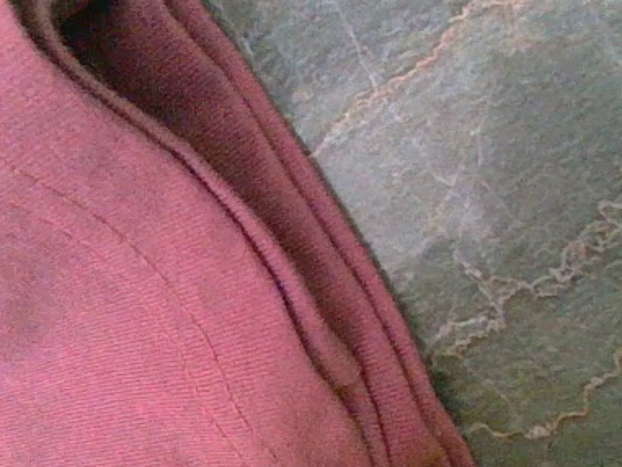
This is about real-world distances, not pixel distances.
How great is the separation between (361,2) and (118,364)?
66 millimetres

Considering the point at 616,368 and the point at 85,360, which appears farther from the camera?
the point at 85,360

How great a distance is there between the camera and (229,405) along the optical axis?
0.10 m

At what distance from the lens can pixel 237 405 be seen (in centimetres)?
9.5

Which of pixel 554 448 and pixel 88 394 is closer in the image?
pixel 554 448

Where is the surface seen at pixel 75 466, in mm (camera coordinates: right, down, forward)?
(-40, 40, 112)

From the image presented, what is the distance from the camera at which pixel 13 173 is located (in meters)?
0.09

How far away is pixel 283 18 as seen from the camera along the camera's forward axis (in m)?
0.09

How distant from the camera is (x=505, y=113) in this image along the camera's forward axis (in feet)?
0.25

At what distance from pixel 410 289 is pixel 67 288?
54 millimetres

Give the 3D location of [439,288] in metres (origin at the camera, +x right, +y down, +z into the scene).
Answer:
(0.017, 0.007, 0.084)

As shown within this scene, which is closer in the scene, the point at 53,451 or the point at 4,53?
the point at 4,53

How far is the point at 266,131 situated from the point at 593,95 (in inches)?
1.66

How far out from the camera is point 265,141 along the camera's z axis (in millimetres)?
88

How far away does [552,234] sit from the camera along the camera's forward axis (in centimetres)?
7.7

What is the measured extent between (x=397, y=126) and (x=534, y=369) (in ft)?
0.12

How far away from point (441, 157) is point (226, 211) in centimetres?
3.0

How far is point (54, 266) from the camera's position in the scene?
10.2 centimetres

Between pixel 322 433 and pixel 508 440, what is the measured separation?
1.02 inches

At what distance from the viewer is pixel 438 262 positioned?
0.08 meters

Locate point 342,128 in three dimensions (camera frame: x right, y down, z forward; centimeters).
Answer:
(0.4, -1.4, 8.5)
